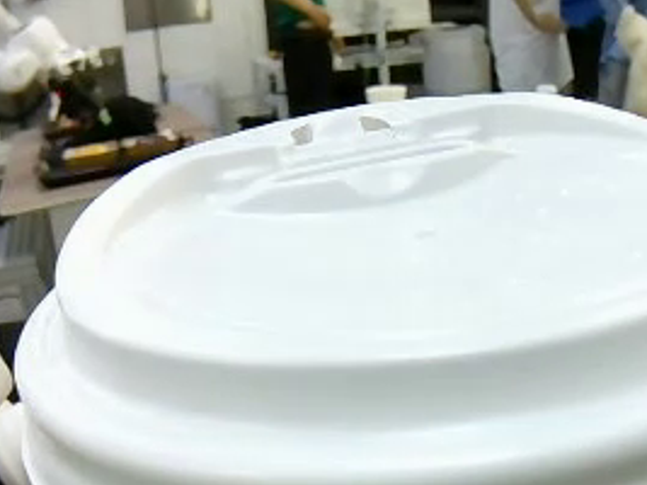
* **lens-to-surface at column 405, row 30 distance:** 5.30 m.
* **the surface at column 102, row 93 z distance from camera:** 2.37 m.
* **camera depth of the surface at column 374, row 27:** 4.99 m.
